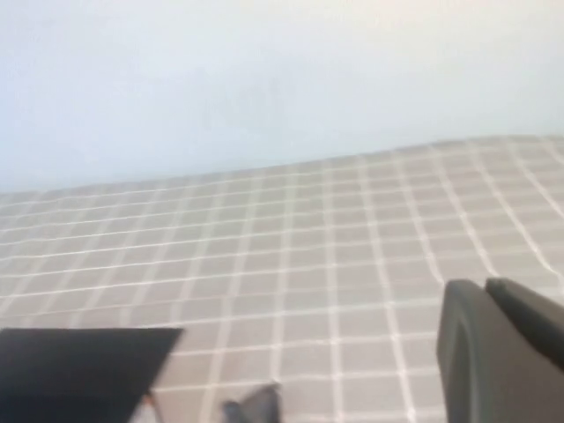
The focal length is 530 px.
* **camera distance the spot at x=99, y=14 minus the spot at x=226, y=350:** 24.5 cm.
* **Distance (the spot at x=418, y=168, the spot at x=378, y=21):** 19.7 cm.
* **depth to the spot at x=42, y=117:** 75.3 cm.
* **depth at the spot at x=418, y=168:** 71.5 cm.
